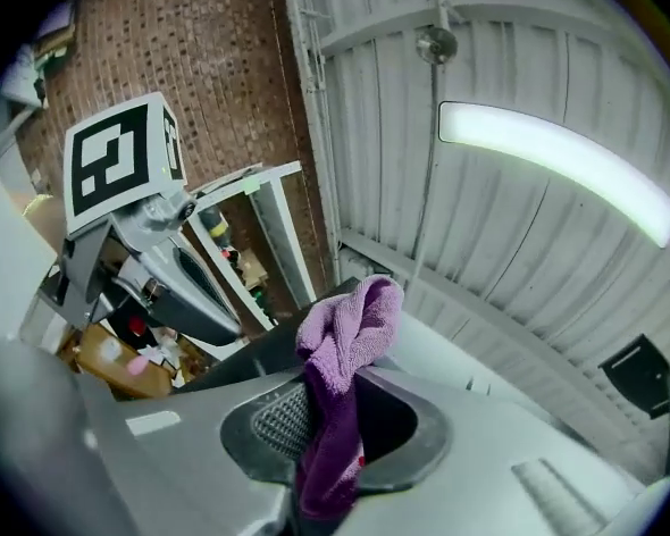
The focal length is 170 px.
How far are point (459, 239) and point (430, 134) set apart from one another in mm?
803

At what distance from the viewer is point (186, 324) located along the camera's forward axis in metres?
0.09

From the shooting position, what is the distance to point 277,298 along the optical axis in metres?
2.02

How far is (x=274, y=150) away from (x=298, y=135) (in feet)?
0.85

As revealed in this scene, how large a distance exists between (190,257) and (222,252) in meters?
0.81

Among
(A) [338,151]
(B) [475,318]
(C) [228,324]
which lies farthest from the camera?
(A) [338,151]

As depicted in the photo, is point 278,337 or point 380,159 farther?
point 380,159

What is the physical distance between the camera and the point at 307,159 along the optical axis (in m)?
1.47

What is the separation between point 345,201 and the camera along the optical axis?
2.03 meters

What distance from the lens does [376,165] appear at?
1440mm

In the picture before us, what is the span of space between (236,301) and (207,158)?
1.30 m

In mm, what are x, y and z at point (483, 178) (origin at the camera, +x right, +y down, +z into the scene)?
(936, -586, 831)

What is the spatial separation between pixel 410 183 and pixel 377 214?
20.13 inches

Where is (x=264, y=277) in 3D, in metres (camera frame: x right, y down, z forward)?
(-0.496, 0.064, 1.155)

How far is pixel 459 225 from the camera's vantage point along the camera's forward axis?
3.696 ft

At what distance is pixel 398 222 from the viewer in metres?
1.60

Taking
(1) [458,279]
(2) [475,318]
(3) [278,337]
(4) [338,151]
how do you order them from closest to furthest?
(3) [278,337] → (2) [475,318] → (1) [458,279] → (4) [338,151]

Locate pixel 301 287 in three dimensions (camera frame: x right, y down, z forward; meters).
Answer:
(-0.301, 0.177, 1.519)

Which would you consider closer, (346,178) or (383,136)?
(383,136)

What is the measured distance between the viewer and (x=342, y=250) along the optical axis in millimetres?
2190

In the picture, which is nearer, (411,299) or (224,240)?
(224,240)

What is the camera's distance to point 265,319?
3.874 feet

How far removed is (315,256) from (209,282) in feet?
6.56
